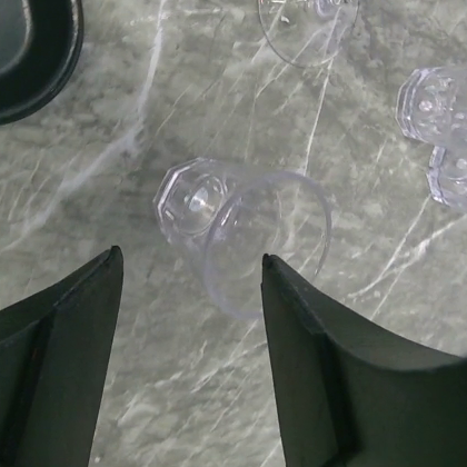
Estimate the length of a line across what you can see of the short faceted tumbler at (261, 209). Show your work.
True size ~ 8.8 cm
Edge pixels: (189, 264), (303, 177)
Size in pixels = sqrt((303 - 189)**2 + (264 - 177)**2) = 143 px
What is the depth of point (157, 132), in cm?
21.5
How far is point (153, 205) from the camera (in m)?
0.225
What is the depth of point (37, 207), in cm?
19.7
